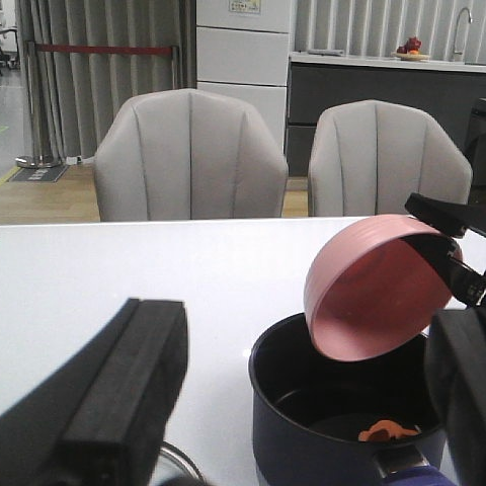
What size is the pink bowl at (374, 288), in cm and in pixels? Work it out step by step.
True size ≈ 12.5 cm
Edge pixels: (315, 346), (433, 228)
Apparent size = √((433 − 315)² + (346 − 228)²) = 167 px
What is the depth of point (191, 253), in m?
0.775
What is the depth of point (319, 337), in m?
0.380
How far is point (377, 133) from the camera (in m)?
1.443
